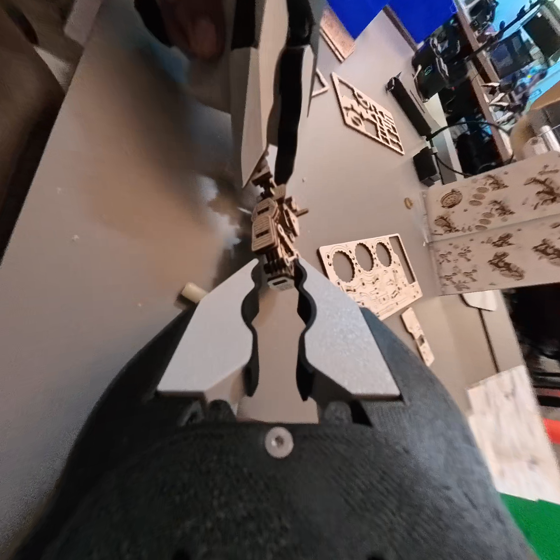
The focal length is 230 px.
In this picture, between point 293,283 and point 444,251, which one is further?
point 444,251

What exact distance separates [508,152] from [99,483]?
2.157m

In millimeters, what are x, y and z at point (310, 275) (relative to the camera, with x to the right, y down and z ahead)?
(15, -2, 114)

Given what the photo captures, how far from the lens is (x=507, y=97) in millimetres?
1556

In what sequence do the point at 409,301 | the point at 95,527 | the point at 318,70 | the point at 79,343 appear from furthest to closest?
the point at 318,70
the point at 409,301
the point at 79,343
the point at 95,527

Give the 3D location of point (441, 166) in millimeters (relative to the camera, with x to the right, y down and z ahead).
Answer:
(374, -264, 544)

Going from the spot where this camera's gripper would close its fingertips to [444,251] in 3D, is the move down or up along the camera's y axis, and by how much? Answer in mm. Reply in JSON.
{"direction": "up", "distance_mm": 30}

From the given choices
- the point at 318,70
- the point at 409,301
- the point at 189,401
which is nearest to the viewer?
the point at 189,401

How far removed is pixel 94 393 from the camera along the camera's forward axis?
0.110 meters

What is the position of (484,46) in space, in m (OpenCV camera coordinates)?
(1.324, -1.513, 1.521)

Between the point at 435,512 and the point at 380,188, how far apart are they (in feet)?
1.190

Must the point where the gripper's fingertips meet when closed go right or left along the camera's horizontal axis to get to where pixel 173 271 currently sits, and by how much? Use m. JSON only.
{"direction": "left", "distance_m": 0.066}

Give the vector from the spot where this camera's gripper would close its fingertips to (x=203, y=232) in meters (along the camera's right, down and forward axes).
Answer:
(-0.054, -0.019, 0.012)

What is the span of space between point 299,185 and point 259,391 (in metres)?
0.191

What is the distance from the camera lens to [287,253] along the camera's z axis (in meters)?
0.148

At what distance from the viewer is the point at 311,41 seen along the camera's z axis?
164 millimetres

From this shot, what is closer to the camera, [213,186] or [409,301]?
[213,186]

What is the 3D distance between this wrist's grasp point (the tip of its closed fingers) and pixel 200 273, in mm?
54

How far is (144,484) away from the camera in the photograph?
4.4cm

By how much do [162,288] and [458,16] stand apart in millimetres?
3002

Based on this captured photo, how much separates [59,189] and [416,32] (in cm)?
106.1

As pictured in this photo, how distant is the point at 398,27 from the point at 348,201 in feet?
2.533

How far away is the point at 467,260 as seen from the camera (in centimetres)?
34.3

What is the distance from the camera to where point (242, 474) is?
45 millimetres

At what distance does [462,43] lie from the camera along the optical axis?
181.1 cm

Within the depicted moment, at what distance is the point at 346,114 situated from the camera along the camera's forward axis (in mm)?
336

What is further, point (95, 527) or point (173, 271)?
point (173, 271)
